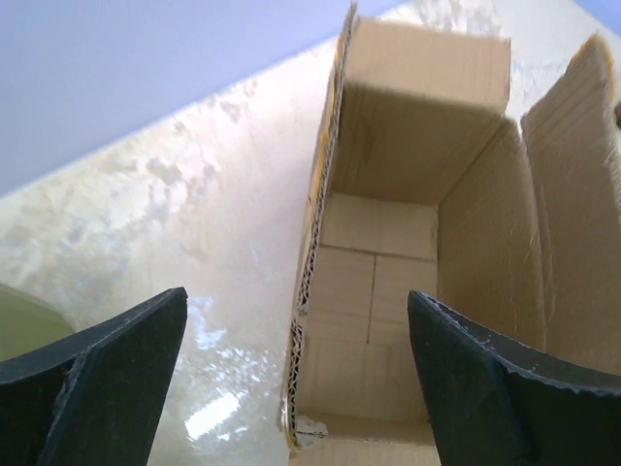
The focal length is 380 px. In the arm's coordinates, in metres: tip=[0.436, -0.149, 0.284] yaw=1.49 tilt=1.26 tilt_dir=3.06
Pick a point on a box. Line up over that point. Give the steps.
Box: at (432, 198)
Where the gripper would land: (304, 365)
Offset right in the picture ≈ 0.150 m
Offset up in the picture ≈ 0.185 m
Picture right, in the arm's axes = (cos(yaw), sin(yaw)) = (cos(1.49), sin(1.49)) = (0.081, 0.997)
Picture up, in the arm's axes = (-sin(yaw), cos(yaw)) = (-0.997, 0.081)
Move = offset right × picture right + offset up × picture up = 0.150 × (0.081, 0.997) + 0.185 × (-0.997, 0.081) = (-0.172, 0.165) m
New position = tip + move = (0.436, -0.149) + (-0.172, 0.165) = (0.264, 0.016) m
Distance to move = √((-0.172)² + 0.165²) = 0.238 m
Lined up already (within 0.02 m)? 0.238 ≥ 0.02, so no
